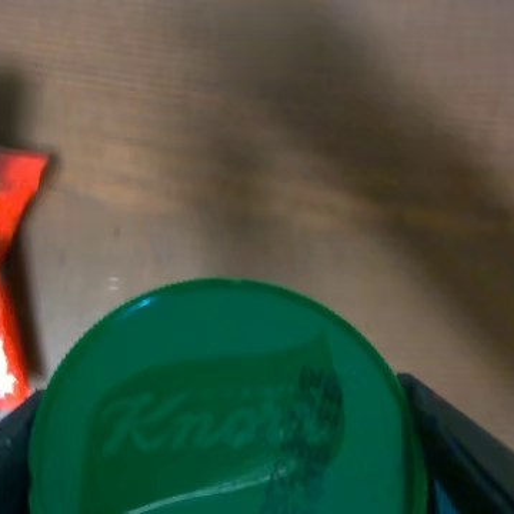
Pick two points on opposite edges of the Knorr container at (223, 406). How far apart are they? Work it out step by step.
Physical size ≈ 5.7 cm
Opposite edges: (44, 396), (403, 396)
Apparent size = 403 - 44 = 359 px
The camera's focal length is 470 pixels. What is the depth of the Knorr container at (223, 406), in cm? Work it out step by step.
Distance from the camera = focal length * physical size / apparent size = 470 * 5.7 / 359 = 7.5 cm
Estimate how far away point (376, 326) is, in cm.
31.9
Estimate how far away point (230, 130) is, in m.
0.33
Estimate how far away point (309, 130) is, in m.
0.33
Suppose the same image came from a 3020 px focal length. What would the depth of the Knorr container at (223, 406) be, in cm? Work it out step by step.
Distance from the camera = focal length * physical size / apparent size = 3020 * 5.7 / 359 = 47.9 cm
